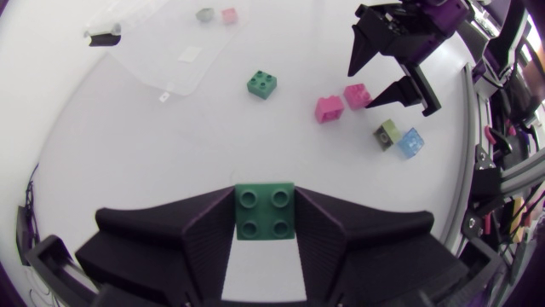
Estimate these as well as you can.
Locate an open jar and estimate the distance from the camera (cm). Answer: I don't see the open jar anywhere in the frame.
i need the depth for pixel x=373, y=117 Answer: 25.3 cm
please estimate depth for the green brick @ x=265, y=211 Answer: 9.5 cm
